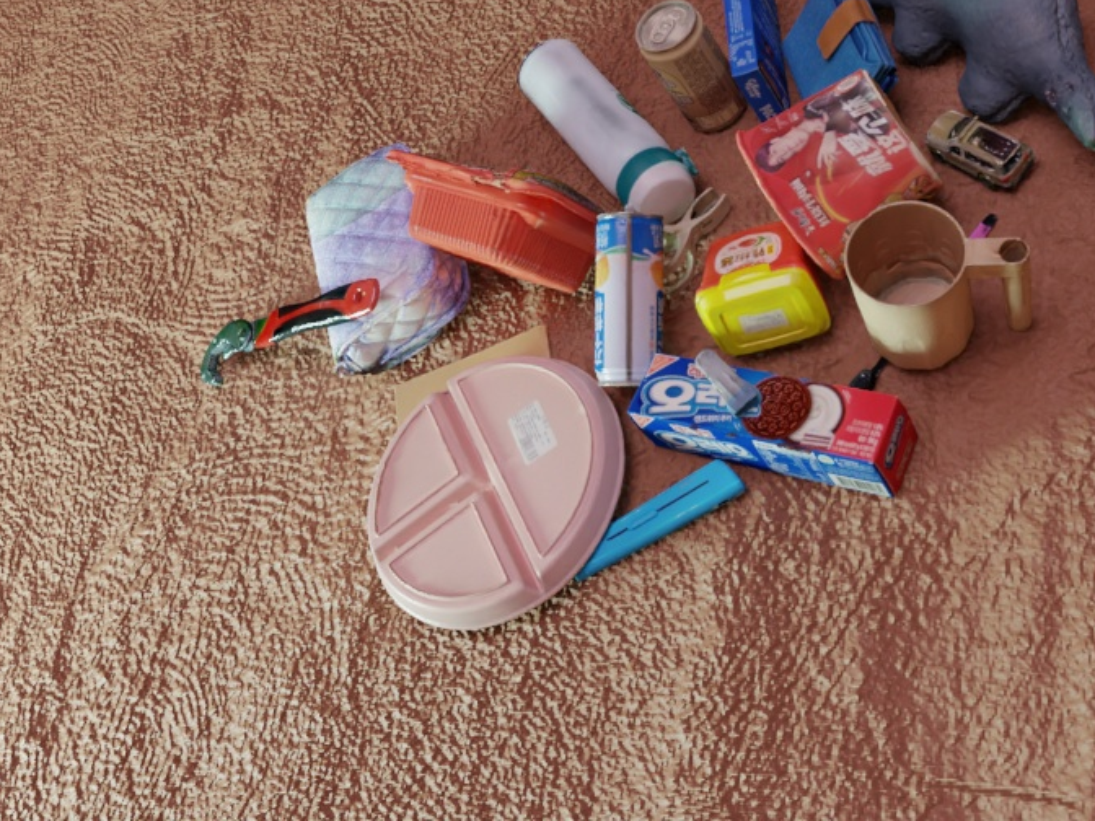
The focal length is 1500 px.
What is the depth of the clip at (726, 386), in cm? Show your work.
Edges: (695, 355), (750, 406)
Physical size across the line of sight: about 5.4 cm
Apparent size = sqrt((750 - 695)^2 + (406 - 355)^2) = 75 px
Distance = focal length * physical size / apparent size = 1500 * 5.4 / 75 = 108.0 cm
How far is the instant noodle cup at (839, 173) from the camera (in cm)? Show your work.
Edges: (742, 129), (843, 278)
Physical size across the line of sight: about 13.5 cm
Apparent size = sqrt((843 - 742)^2 + (278 - 129)^2) = 180 px
Distance = focal length * physical size / apparent size = 1500 * 13.5 / 180 = 112.5 cm
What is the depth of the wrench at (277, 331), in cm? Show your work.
Edges: (200, 367), (378, 281)
Physical size across the line of sight: about 17.3 cm
Apparent size = sqrt((378 - 200)^2 + (367 - 281)^2) = 198 px
Distance = focal length * physical size / apparent size = 1500 * 17.3 / 198 = 131.1 cm
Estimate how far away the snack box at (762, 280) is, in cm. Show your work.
Edges: (695, 309), (813, 273)
Physical size across the line of sight: about 9.4 cm
Apparent size = sqrt((813 - 695)^2 + (309 - 273)^2) = 123 px
Distance = focal length * physical size / apparent size = 1500 * 9.4 / 123 = 114.6 cm
